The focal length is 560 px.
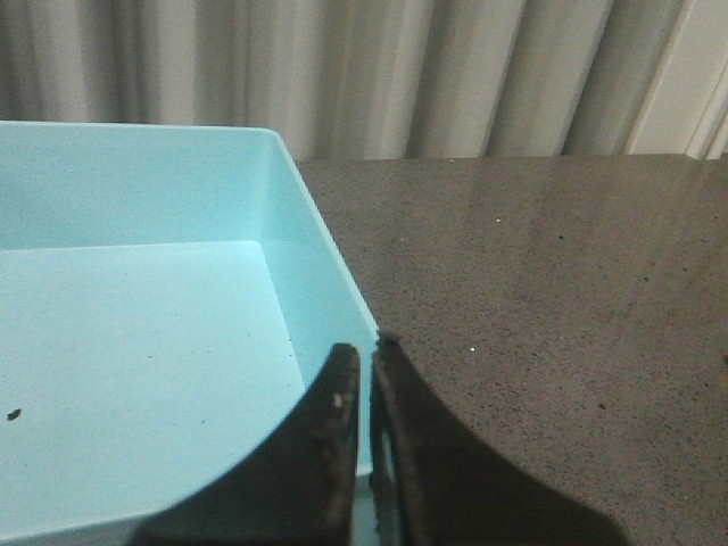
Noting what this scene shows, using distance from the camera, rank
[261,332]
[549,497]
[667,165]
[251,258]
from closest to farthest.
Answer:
1. [549,497]
2. [261,332]
3. [251,258]
4. [667,165]

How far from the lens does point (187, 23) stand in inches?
21.66

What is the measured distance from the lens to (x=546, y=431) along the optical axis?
14.36 inches

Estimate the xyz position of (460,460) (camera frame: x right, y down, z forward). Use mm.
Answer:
(12, 26, 70)

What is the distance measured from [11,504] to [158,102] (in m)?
0.426

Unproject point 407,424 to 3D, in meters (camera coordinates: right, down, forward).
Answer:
(0.006, 0.025, 0.080)

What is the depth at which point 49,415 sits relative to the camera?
0.976 ft

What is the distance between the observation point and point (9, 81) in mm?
535

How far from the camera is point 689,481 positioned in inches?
13.83

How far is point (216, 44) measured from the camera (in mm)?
567

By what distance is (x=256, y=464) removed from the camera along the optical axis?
0.218 ft

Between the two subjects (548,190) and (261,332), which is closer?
(261,332)

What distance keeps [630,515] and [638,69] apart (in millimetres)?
595

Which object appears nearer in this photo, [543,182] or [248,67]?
[248,67]

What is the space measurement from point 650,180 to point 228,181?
0.646m

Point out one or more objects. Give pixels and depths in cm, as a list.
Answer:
- blue box (320,228): 31.1 cm

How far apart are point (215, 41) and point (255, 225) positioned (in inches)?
8.97

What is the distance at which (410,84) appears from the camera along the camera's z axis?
651 millimetres
